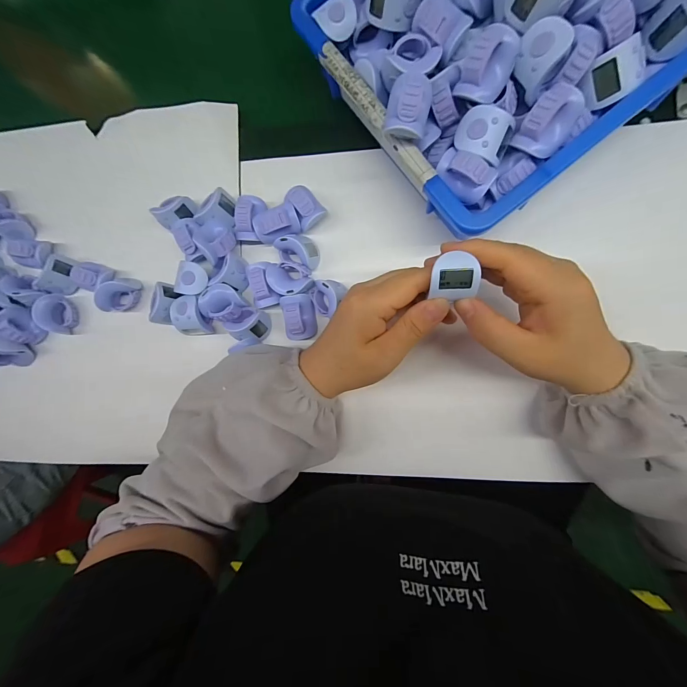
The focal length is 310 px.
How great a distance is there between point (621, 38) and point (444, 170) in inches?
5.03

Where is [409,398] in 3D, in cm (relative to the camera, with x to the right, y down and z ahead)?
(6.4, 5.3, 30.2)

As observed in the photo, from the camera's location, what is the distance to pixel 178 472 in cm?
23.8

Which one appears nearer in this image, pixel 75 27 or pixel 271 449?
pixel 271 449

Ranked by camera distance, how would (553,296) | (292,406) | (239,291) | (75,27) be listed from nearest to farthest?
(553,296), (292,406), (239,291), (75,27)

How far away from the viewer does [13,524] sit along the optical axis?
0.56 meters

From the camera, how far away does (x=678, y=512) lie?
8.07 inches

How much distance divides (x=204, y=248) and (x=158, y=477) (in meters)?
0.20

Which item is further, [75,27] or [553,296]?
[75,27]

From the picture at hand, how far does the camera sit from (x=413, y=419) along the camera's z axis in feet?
0.98

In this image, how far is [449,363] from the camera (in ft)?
0.96

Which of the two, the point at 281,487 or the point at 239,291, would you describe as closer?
the point at 281,487

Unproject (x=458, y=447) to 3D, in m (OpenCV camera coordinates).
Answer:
(0.108, 0.097, 0.289)

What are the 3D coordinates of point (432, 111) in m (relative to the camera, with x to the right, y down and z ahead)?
(0.067, -0.174, 0.232)

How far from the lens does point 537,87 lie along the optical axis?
20.7 centimetres

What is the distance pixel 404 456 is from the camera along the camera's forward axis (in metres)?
0.30

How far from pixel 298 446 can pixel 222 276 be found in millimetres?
166

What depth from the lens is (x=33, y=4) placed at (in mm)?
1028

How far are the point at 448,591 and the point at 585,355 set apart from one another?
16.5cm

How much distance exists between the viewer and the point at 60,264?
31.8cm

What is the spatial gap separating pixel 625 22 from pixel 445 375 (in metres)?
0.27

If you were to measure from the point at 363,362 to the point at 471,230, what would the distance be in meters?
0.12

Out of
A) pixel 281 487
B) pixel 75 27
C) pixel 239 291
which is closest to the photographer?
pixel 281 487
